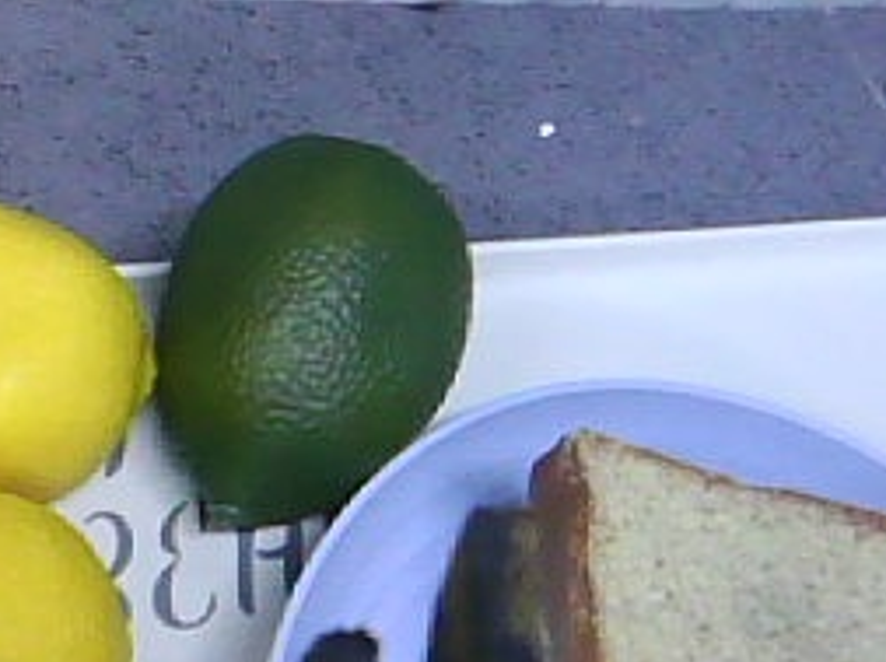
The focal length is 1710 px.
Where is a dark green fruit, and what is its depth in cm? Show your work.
Location: (316, 316)
Opposite edges: (265, 528), (353, 142)
Apparent span = √((353 - 265)² + (528 - 142)²) = 396 px
True span ≈ 8.3 cm
Depth = focal length × true span / apparent span = 1710 × 8.3 / 396 = 35.8 cm
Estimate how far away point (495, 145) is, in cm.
47.6
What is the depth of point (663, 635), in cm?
32.2
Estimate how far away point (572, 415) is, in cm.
39.2
